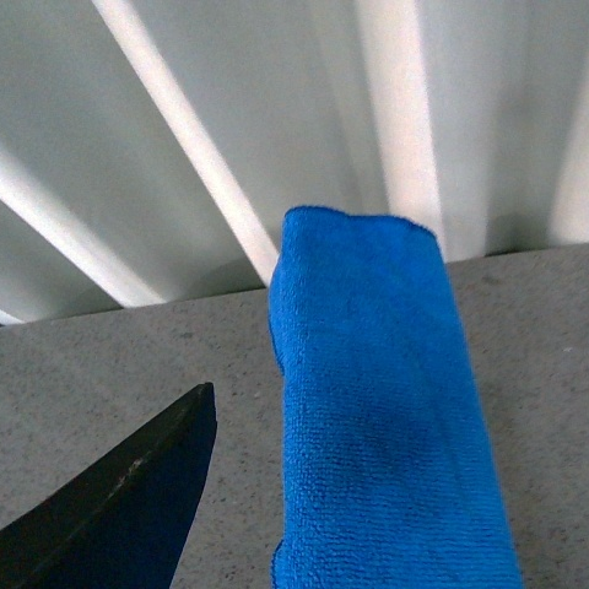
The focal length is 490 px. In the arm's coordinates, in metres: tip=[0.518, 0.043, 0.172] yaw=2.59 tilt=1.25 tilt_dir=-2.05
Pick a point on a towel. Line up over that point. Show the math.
Towel: at (352, 506)
Spot straight below the gripper: (452, 561)
Gap right in the picture: about -0.037 m
Gap up in the picture: about 0.018 m
Picture right, in the arm's axes = (cos(yaw), sin(yaw)) = (cos(2.59), sin(2.59)) = (-0.852, 0.524)
Picture up, in the arm's axes = (-sin(yaw), cos(yaw)) = (-0.524, -0.852)
Move = gap right * picture right + gap up * picture up = -0.037 * (-0.852, 0.524) + 0.018 * (-0.524, -0.852) = (0.022, -0.035) m
New position = tip + move = (0.518, 0.043) + (0.022, -0.035) = (0.540, 0.008) m
Distance to move = sqrt(0.022^2 + (-0.035)^2) = 0.041 m
Lined up already (within 0.02 m)? 0.041 >= 0.02, so no
